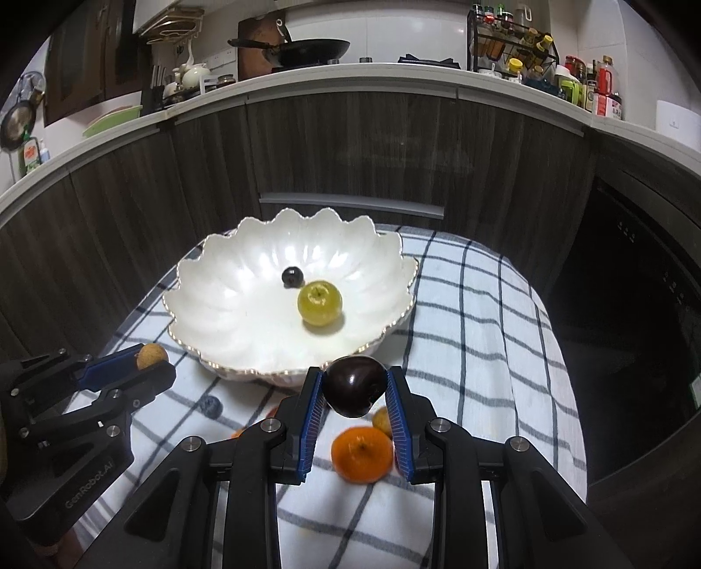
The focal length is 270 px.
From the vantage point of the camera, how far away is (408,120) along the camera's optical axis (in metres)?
0.557

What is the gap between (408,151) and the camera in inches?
24.21

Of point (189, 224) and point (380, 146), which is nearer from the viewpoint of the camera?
point (380, 146)

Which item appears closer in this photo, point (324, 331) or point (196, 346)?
point (196, 346)

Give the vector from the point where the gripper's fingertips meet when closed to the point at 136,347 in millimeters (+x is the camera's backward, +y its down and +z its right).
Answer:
(-7, -6, -147)

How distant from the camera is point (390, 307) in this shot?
0.283 m

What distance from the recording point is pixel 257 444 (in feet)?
0.228

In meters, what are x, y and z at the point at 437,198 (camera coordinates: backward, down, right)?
(-0.680, -0.283, 0.230)

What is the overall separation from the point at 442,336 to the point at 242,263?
288 mm

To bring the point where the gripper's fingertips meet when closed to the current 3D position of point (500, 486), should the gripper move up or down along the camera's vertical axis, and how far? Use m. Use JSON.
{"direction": "down", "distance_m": 0.020}

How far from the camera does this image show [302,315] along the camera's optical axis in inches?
11.27

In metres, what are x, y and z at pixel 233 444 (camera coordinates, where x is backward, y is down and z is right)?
(-0.072, 0.046, -0.039)

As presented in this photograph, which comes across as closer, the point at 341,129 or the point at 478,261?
the point at 478,261

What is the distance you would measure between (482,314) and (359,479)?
0.240 m

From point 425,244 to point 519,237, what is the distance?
1.451ft

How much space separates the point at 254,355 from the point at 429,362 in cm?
18.2

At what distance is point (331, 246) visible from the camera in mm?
390

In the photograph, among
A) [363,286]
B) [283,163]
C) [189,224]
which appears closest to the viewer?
[363,286]

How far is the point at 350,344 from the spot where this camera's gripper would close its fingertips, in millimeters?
145

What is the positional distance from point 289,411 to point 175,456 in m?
0.044

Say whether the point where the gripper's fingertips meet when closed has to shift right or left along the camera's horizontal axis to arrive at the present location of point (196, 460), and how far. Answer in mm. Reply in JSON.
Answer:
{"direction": "left", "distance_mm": 46}

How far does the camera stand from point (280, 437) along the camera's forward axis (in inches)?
2.93

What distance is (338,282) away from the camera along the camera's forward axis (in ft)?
1.188

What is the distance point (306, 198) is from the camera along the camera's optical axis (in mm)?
780

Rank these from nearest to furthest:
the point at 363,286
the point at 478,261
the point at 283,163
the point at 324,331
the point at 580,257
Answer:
1. the point at 324,331
2. the point at 363,286
3. the point at 478,261
4. the point at 580,257
5. the point at 283,163

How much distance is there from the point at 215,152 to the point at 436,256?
813 mm

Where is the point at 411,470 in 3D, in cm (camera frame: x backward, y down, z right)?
(-6.4, 4.8, 1.6)
